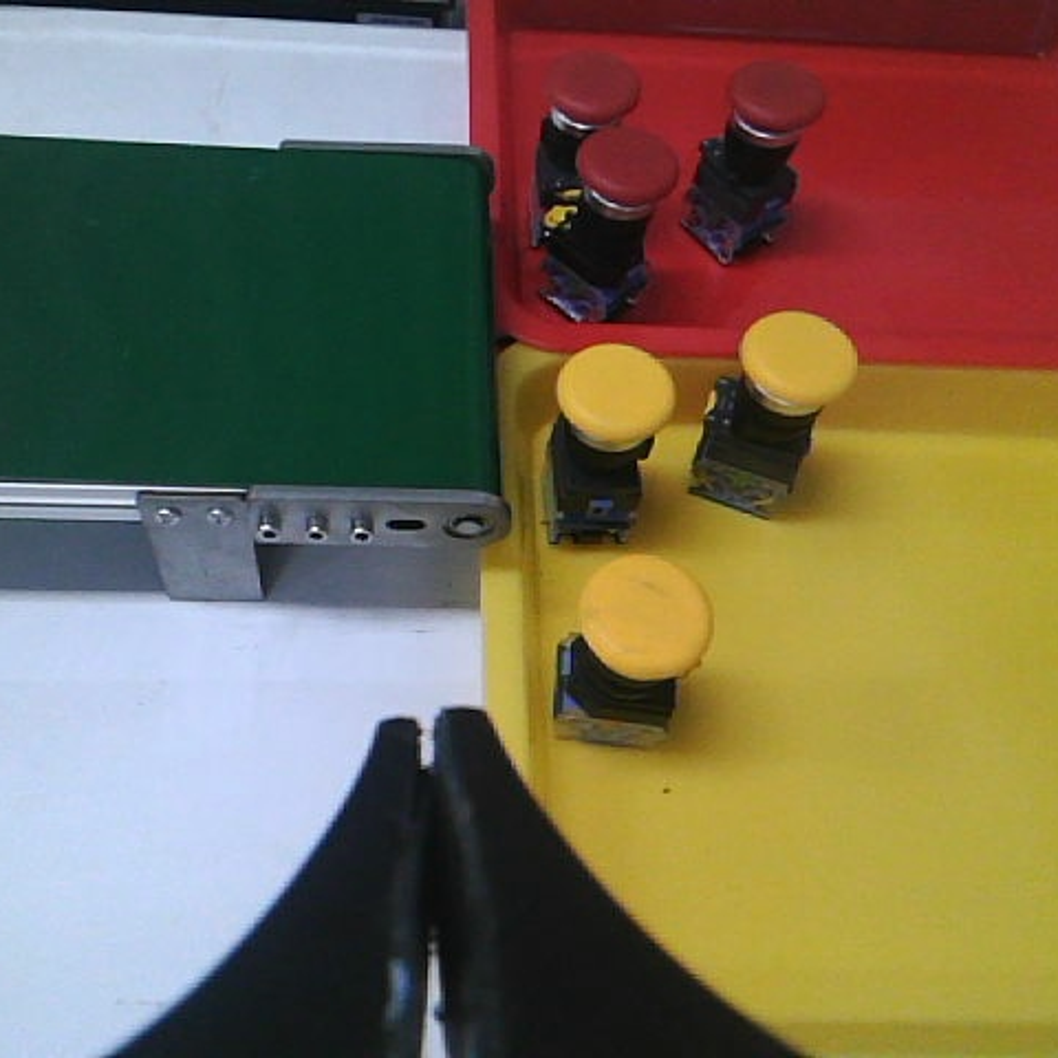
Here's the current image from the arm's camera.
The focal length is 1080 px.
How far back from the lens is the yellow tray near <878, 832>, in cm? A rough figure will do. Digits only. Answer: 35
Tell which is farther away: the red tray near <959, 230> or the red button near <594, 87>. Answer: red tray
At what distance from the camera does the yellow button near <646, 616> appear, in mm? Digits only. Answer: 303
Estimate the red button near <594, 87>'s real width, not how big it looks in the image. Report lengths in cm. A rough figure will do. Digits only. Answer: 3
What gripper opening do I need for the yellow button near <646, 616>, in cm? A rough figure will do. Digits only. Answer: 4
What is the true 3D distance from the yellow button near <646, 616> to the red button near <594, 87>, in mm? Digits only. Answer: 222
